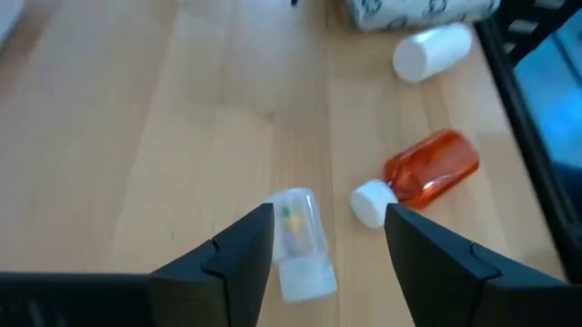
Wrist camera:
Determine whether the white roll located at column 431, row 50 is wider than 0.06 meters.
no
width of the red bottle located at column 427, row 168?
Maybe 0.041 meters.
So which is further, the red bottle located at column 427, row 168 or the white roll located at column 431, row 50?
The white roll, it's more distant.
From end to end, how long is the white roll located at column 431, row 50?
Looks like 0.086 meters.
